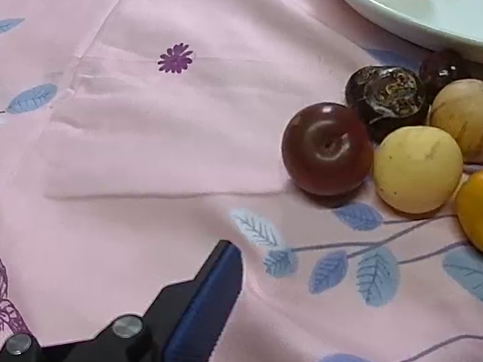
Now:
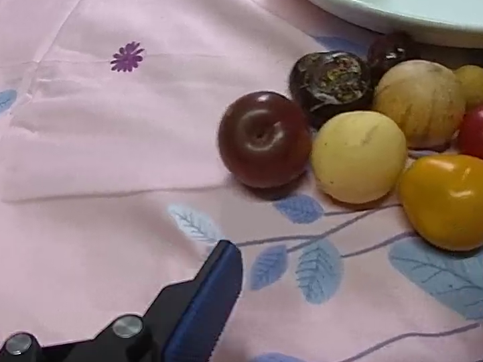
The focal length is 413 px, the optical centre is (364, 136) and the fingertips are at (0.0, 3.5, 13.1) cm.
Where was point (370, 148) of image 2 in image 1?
[433, 162]
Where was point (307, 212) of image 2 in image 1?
[367, 220]
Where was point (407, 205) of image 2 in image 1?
[463, 216]
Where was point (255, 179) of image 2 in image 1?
[319, 187]
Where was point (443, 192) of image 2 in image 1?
out of view
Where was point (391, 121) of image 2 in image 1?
[450, 136]
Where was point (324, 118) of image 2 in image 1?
[385, 131]
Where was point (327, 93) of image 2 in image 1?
[386, 106]
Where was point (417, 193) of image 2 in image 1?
[473, 205]
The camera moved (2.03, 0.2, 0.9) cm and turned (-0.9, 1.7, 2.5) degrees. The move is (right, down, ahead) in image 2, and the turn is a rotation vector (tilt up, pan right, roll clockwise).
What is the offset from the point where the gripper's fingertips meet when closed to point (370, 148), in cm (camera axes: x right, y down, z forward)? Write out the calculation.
Same point in image 1: (433, 162)
Lens distortion: small
Corrected for the turn = (433, 162) rotated by (0.9, -1.7, -2.5) degrees = (421, 153)
Parallax in x = 421 - 370 = 51 px
Pixels from centre = 421 - 364 = 57 px
Depth = (focal length * move right - pixels from centre * move ahead) / parallax = (413 * 2.03 - 57 * 0.9) / 51 = (838.39 - 51.3) / 51 = 787.09 / 51 = 15.4 cm
Right of the camera = (x - centre x) * depth / focal length = (370 - 364) * 15.4 / 413 = 0.2 cm
Down from the camera = (y - centre y) * depth / focal length = (148 - 136) * 15.4 / 413 = 0.4 cm
Offset = (right, down, depth) - fingertips = (0.2, 0.4, 15.4) - (0.0, 3.5, 13.1) = (0.2, -3.1, 2.3) cm
Would the fingertips close on that exact spot? no
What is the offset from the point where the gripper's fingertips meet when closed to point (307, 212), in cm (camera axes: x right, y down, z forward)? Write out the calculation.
Same point in image 1: (367, 220)
Lens distortion: small
Corrected for the turn = (367, 220) rotated by (0.9, -1.7, -2.5) degrees = (358, 213)
Parallax in x = 358 - 307 = 51 px
Pixels from centre = 358 - 364 = -6 px
Depth = (focal length * move right - pixels from centre * move ahead) / parallax = (413 * 2.03 - (-6) * 0.9) / 51 = (838.39 - (-5.4)) / 51 = 843.79 / 51 = 16.5 cm
Right of the camera = (x - centre x) * depth / focal length = (307 - 364) * 16.5 / 413 = -2.3 cm
Down from the camera = (y - centre y) * depth / focal length = (212 - 136) * 16.5 / 413 = 3.0 cm
Offset = (right, down, depth) - fingertips = (-2.3, 3.0, 16.5) - (0.0, 3.5, 13.1) = (-2.3, -0.5, 3.4) cm
Would the fingertips close on that exact spot? no
